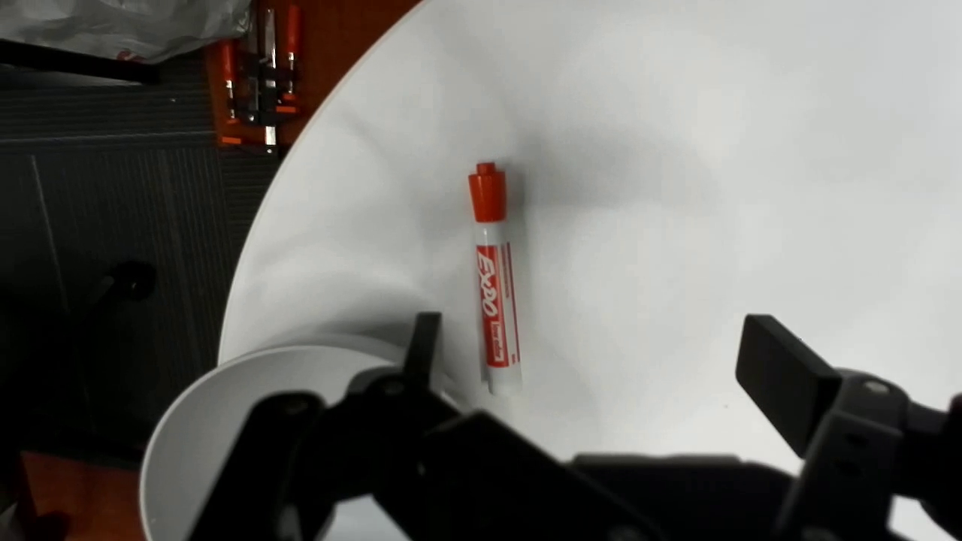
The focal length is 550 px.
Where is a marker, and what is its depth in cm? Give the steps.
Location: (489, 188)
Edge pixels: (485, 162), (505, 394)
Apparent size = √((505 − 485)² + (394 − 162)²) = 233 px
Physical size ≈ 12.3 cm
Depth = focal length × physical size ÷ apparent size = 550 × 12.3 ÷ 233 = 29.0 cm
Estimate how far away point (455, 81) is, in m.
0.26
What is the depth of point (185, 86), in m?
0.95
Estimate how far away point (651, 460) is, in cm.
9.7
